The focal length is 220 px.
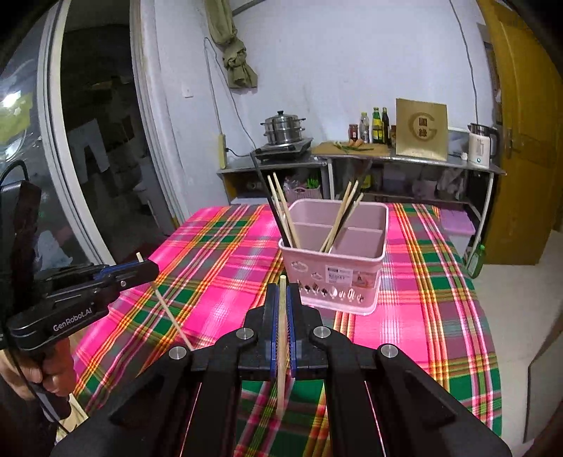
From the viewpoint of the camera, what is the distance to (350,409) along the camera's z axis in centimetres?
4.3

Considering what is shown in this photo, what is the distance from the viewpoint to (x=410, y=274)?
13.36 inches

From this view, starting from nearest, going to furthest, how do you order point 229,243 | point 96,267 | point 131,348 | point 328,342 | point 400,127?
point 328,342 → point 96,267 → point 131,348 → point 229,243 → point 400,127

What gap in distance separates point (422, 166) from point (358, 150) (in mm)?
541

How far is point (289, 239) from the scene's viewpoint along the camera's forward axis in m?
0.320

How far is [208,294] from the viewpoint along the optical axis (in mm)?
388

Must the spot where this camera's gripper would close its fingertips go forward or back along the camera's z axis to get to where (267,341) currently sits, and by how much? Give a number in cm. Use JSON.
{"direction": "back", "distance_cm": 5.4}

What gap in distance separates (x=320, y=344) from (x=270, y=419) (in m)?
0.214

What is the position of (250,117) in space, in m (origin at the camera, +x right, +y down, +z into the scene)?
(-0.239, -0.961, 1.562)

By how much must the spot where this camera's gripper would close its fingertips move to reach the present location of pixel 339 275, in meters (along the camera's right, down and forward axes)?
(0.078, 0.017, 0.151)

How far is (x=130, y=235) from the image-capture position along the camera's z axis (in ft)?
7.772

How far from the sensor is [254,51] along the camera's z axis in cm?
121.5

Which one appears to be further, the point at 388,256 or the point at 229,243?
the point at 229,243

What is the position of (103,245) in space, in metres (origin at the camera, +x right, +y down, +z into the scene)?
(-0.856, 0.047, 0.789)

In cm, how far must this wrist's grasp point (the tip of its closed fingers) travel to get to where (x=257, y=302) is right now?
24.4

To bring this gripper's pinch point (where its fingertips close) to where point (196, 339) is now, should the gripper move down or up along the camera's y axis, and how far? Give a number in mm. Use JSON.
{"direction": "down", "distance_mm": 132}

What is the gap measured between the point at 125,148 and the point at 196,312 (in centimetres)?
316.8

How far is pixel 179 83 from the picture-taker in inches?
36.79

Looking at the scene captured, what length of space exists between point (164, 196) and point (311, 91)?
128.7 centimetres

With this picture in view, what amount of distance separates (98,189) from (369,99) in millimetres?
3259

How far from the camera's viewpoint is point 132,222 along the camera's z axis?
261.6 centimetres

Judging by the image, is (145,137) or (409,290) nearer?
(409,290)

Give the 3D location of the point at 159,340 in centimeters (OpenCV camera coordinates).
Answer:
(-21.0, 18.3, 30.2)

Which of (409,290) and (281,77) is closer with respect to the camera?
(409,290)

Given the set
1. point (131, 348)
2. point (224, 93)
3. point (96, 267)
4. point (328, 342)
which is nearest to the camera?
point (328, 342)

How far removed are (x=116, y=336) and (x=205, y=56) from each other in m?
1.593

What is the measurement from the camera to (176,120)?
1.005 metres
